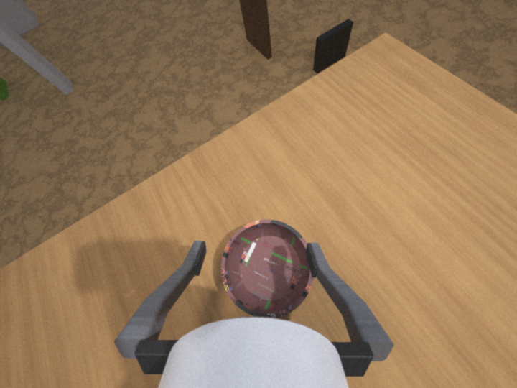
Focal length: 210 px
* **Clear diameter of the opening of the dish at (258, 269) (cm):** 7 cm
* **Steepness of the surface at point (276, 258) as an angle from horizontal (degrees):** 0°
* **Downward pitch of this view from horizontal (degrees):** 67°
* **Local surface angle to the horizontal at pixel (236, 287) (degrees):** 74°
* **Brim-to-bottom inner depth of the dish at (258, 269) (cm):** 3 cm
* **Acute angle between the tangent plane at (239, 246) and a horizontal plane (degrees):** 73°
